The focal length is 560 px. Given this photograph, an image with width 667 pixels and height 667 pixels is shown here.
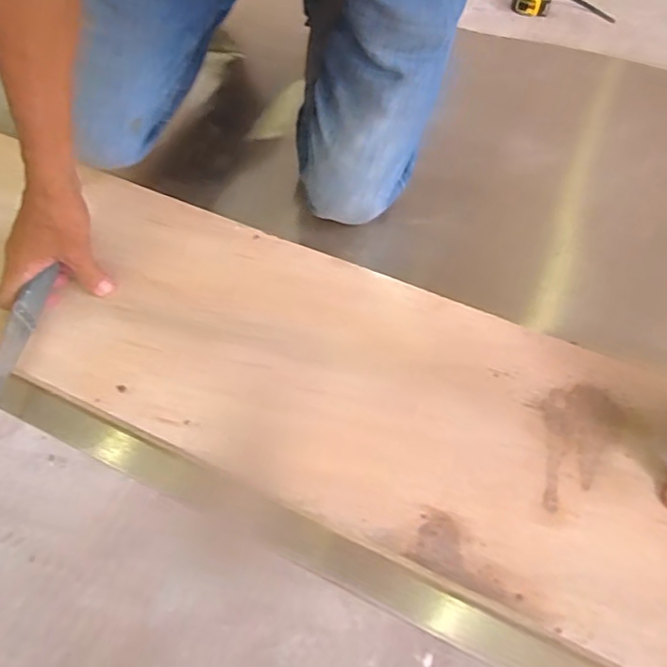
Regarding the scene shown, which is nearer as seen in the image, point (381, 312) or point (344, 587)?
point (344, 587)

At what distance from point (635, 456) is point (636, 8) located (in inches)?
40.30

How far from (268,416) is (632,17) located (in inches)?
44.09

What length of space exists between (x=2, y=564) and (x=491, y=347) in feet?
1.40

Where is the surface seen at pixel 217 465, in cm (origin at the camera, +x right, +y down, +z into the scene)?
(-9.2, 9.7, 47.7)

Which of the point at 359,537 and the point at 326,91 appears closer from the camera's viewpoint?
the point at 359,537

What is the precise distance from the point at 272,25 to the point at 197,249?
0.49m

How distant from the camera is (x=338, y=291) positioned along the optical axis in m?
0.57

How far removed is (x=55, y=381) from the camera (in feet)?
1.63

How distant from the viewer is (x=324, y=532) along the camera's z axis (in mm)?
456

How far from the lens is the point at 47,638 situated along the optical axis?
1.385ft

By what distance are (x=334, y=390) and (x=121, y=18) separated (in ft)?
1.25

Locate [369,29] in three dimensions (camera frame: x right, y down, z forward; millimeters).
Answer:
(33, -273, 455)

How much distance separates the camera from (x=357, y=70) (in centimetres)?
49.0

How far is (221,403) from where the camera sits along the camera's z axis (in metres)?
0.50

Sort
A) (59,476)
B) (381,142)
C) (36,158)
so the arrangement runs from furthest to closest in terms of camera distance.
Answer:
1. (381,142)
2. (59,476)
3. (36,158)

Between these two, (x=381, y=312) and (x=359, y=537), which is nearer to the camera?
(x=359, y=537)

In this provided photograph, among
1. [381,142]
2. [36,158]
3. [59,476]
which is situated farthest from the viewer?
[381,142]

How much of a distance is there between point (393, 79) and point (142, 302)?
31.9 centimetres

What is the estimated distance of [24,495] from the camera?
1.528 feet

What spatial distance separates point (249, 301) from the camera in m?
0.56

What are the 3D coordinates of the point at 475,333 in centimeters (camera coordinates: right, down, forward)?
(13.9, -0.6, 55.5)

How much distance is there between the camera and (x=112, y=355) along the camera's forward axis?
1.671 feet
